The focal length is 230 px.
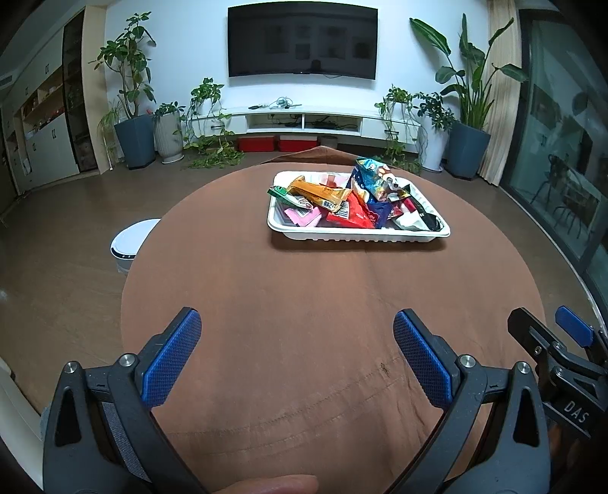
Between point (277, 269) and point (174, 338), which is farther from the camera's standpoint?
point (277, 269)

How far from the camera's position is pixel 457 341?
19.9cm

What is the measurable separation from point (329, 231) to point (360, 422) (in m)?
0.23

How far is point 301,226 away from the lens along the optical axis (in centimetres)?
33.0

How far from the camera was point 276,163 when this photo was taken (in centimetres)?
56.9

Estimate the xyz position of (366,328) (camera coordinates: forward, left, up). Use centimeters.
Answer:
(22.3, -7.1, -8.6)

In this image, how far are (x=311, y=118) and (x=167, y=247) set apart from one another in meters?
2.00

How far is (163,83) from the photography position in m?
1.65

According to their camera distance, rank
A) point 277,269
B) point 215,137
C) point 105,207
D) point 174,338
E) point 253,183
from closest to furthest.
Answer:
point 174,338 → point 277,269 → point 253,183 → point 105,207 → point 215,137

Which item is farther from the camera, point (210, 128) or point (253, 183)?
point (210, 128)

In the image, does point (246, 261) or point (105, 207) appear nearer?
point (246, 261)

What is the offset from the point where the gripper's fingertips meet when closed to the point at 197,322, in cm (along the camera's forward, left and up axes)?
(-3.0, 4.7, -0.2)

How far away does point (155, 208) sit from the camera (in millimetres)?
1363

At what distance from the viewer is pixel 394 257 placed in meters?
0.31

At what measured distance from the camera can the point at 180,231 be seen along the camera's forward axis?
1.156 ft

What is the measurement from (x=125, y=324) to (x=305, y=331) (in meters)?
0.21

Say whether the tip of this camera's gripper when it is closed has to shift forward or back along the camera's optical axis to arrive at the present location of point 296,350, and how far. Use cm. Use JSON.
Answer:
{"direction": "forward", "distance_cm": 7.4}

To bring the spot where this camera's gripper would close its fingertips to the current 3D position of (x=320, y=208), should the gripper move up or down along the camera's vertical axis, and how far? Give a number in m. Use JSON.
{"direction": "up", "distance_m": 0.088}

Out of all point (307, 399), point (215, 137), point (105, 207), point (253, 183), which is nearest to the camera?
point (307, 399)

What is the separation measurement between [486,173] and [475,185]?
1.059ft

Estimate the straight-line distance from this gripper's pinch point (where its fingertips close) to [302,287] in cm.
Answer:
13.9

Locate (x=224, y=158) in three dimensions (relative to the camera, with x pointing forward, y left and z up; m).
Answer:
(1.902, 0.639, 0.752)

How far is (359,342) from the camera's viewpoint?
0.21 meters

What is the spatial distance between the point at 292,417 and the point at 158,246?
12.05 inches

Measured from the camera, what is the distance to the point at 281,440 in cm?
13.6

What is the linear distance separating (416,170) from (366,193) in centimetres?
183.8

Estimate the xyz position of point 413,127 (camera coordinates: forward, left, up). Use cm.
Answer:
(172.0, -103.3, 103.8)
